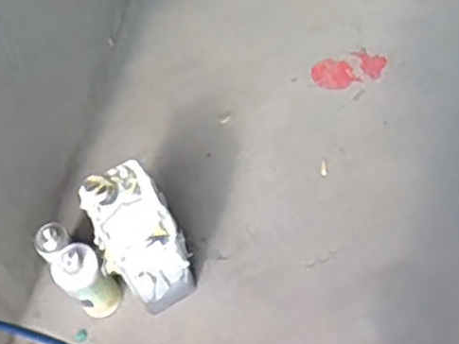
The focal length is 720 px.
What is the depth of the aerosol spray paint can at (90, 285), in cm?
137.0
